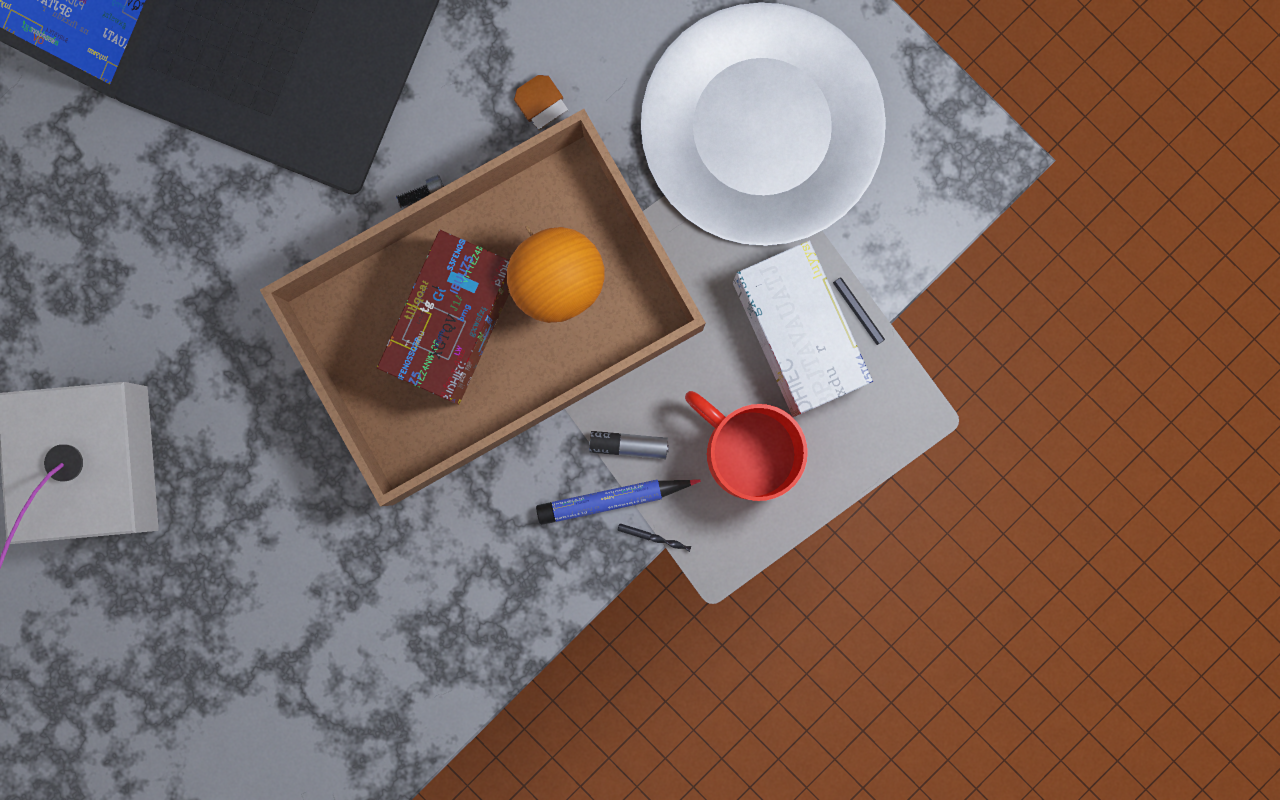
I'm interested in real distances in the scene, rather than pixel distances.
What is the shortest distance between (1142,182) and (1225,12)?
26.4 centimetres

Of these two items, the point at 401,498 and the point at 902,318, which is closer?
the point at 401,498

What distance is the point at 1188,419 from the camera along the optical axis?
2472 mm

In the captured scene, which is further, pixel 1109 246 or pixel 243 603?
pixel 1109 246

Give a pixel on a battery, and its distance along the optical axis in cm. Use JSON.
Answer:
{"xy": [628, 445], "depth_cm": 151.0}

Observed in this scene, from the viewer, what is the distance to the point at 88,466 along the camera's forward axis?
145.6 cm

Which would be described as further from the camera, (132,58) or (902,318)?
(902,318)

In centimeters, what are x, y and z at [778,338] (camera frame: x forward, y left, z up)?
(145.7, -11.1, 4.9)

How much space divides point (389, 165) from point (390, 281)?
3.93 inches

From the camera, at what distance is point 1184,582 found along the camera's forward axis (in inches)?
96.92

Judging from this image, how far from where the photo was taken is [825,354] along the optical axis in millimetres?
1456

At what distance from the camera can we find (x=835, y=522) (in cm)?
246.7

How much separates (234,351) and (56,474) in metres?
0.180

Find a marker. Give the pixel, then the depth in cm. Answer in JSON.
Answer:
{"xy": [609, 500], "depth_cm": 150.9}

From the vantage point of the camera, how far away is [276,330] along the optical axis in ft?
5.035

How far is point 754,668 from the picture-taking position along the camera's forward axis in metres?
2.458

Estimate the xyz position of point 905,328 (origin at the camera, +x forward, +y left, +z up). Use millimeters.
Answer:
(2479, -363, 98)

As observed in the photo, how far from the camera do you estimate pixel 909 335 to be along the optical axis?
8.131ft

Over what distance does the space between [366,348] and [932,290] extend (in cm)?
114.7
